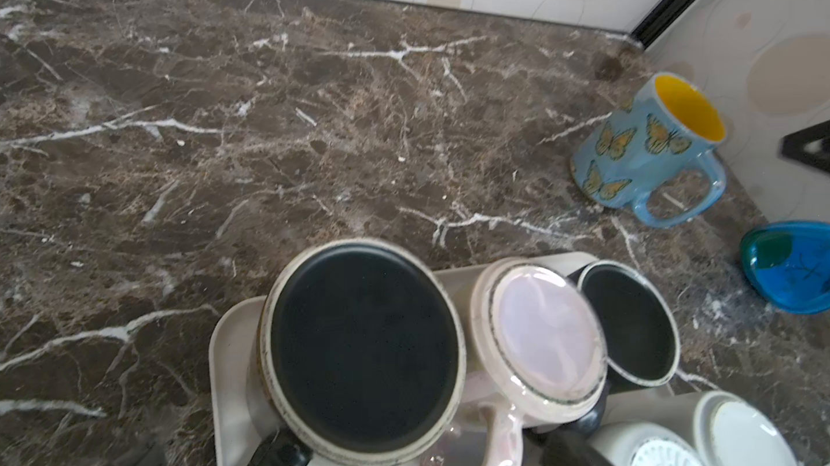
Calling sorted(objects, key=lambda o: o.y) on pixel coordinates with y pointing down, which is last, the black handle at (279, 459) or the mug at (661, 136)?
the black handle

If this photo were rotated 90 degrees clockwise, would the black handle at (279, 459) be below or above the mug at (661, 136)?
above

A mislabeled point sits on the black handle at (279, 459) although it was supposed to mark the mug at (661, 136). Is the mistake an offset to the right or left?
left

